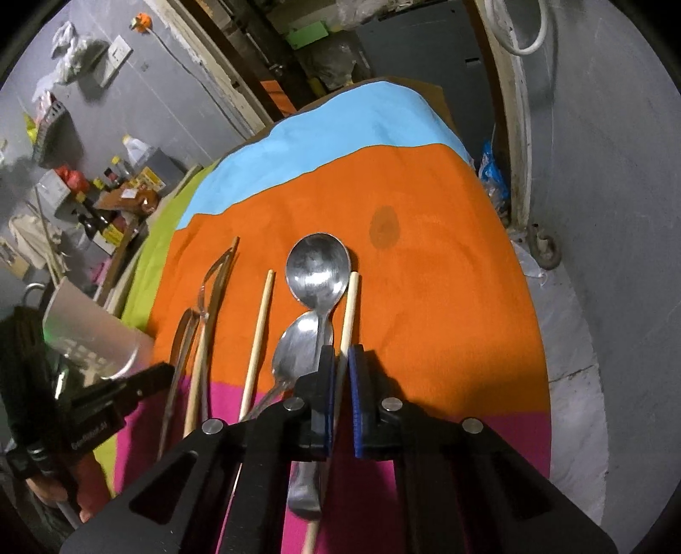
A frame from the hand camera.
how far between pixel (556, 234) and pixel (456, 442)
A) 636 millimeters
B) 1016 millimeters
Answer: B
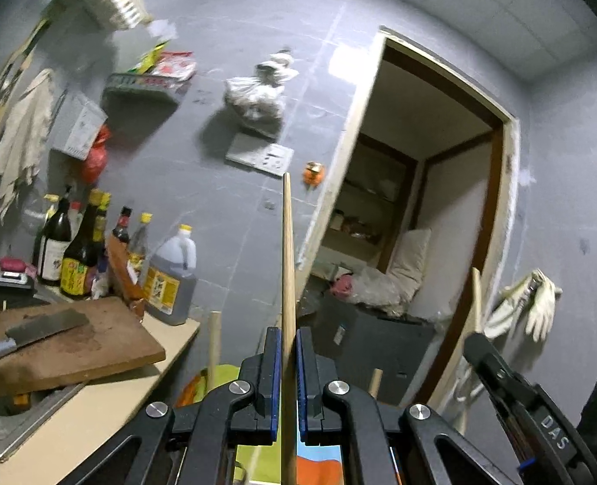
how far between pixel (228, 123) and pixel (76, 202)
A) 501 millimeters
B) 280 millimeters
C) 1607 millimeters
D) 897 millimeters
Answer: A
